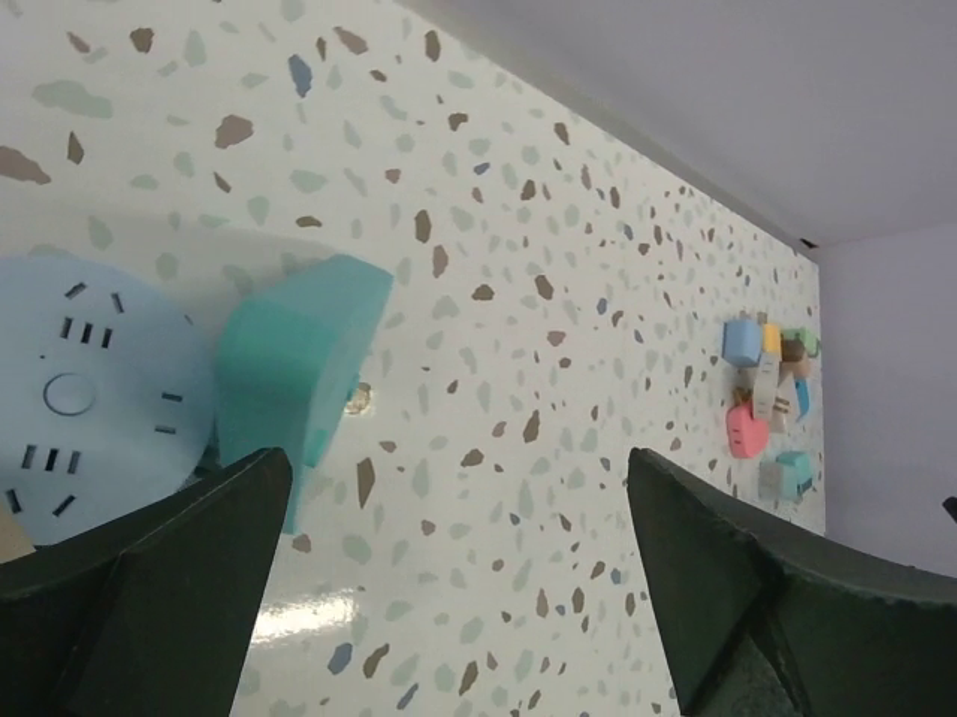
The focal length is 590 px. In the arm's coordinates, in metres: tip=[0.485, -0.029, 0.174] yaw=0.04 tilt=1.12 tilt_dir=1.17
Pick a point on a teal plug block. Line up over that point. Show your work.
Teal plug block: pixel (293, 344)
Going straight down, the gripper lands at: (232, 444)
Gap right in the image ≈ -0.029 m (measured parallel to the ground, though from here the point appears right of the landing spot)
Gap up in the image ≈ 0.030 m
Image right, in the arm's axes = (cos(yaw), sin(yaw)) = (cos(0.04), sin(0.04)) = (0.999, 0.040)
Image up, in the arm's axes = (-sin(yaw), cos(yaw)) = (-0.040, 0.999)
Move = gap right · image right + gap up · image up = -0.029 · (0.999, 0.040) + 0.030 · (-0.040, 0.999) = (-0.030, 0.029) m
Target = tip + move = (0.485, -0.029) + (-0.030, 0.029) = (0.455, 0.000) m
Length of the move = √((-0.030)² + 0.029²) = 0.042 m
Lined up before moving (within 0.02 m)? 0.042 ≥ 0.02, so no
